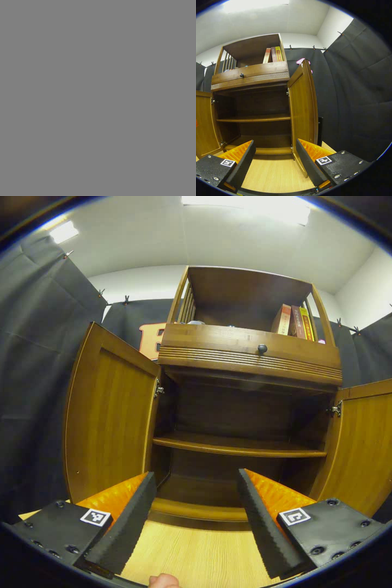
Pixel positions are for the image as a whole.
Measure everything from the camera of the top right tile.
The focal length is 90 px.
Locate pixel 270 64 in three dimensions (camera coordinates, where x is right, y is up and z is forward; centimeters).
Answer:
(-14.1, 25.2, 51.3)

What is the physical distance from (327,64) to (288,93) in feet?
3.16

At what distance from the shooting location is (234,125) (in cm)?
67.8

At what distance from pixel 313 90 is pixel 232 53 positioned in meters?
1.04

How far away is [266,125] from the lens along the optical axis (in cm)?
82.1

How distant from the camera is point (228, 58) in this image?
66.1cm

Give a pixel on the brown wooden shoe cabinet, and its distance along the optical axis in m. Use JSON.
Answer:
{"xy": [251, 76], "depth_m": 0.482}

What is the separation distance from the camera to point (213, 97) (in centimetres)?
42.4

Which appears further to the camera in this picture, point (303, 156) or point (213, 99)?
point (213, 99)

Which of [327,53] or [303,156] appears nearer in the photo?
[303,156]

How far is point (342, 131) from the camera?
950mm

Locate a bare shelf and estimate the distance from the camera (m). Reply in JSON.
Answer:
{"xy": [253, 118], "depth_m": 0.507}

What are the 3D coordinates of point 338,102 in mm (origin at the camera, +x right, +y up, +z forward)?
(592, -60, 1043)

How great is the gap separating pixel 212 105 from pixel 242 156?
598 mm

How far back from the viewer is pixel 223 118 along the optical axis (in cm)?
50.1

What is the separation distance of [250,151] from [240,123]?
2.890 ft

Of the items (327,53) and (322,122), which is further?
(327,53)

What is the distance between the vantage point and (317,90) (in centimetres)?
105.5

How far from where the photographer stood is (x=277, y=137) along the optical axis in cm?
78.9
